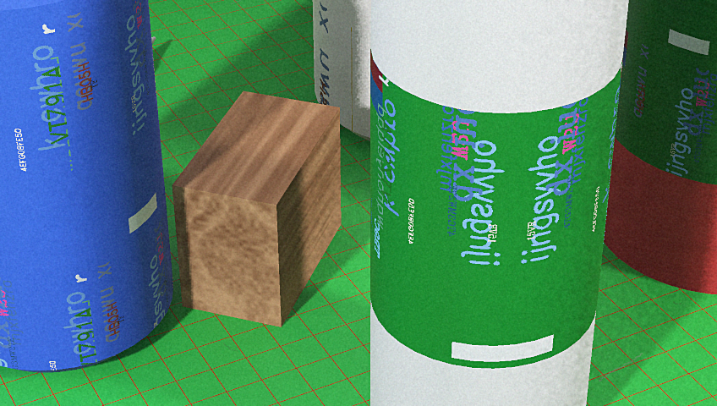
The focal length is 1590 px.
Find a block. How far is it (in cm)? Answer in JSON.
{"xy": [259, 207], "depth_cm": 45.1}
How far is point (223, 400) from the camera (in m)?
0.448
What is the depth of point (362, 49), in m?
0.531
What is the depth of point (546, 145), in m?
0.362
